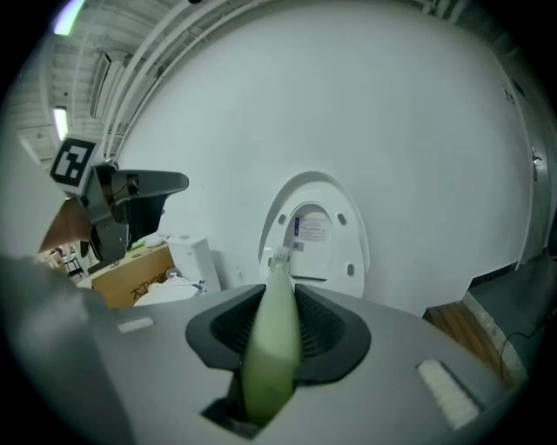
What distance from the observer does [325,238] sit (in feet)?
1.680

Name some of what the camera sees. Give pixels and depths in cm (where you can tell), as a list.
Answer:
- lid (312, 230): 53.3 cm
- brush (273, 348)

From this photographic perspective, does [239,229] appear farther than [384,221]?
Yes

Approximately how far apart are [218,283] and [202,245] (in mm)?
302

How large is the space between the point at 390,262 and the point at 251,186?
0.786 meters

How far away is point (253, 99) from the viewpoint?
56.1cm

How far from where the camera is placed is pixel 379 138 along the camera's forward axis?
0.421 meters

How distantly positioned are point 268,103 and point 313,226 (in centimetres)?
65.8

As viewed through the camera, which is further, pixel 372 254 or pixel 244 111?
pixel 244 111

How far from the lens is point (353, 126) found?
0.446 meters

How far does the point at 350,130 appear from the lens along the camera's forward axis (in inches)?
17.92

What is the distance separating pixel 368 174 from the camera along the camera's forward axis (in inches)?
18.46

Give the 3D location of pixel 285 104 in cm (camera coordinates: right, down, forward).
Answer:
(1.8, -56.4, 51.7)

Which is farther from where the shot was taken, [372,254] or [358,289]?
[372,254]

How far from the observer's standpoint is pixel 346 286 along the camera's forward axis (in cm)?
39.0

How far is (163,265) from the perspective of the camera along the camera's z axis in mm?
776

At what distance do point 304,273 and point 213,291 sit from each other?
2.126 ft

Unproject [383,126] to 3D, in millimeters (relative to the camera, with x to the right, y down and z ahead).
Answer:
(436, -400, 401)
